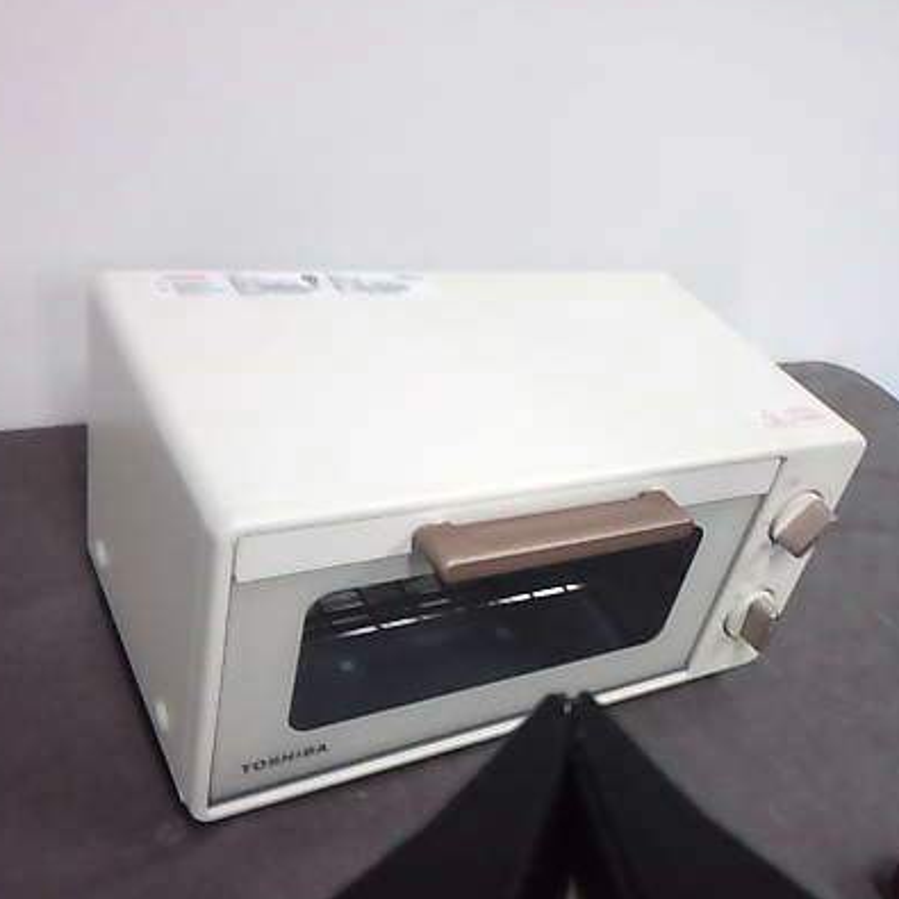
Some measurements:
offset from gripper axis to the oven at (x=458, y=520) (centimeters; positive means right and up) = (-4.8, -8.2)
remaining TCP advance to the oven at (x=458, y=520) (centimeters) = 30.6
